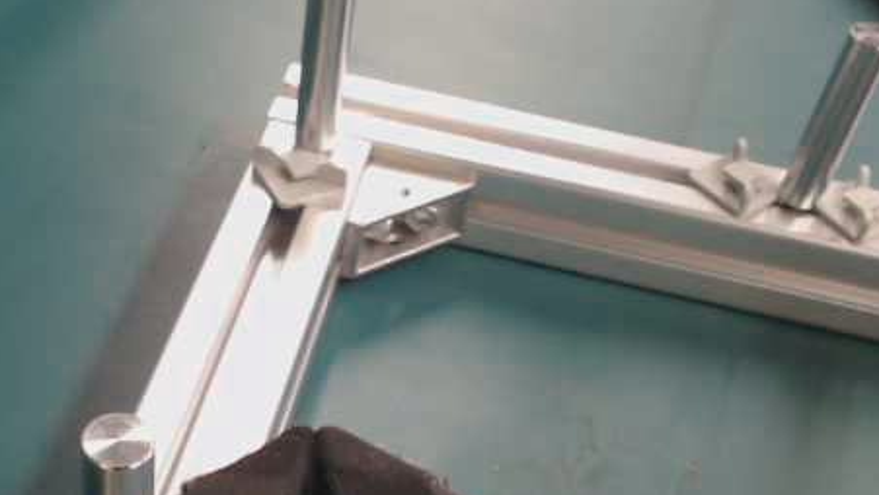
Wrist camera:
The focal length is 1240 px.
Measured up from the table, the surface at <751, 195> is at 3 centimeters.
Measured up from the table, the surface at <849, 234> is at 3 centimeters.
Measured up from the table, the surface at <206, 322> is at 3 centimeters.
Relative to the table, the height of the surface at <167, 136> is 0 centimeters.
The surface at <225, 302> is 3 centimeters above the table.
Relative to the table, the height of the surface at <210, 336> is 3 centimeters.
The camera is 23 centimeters above the table.
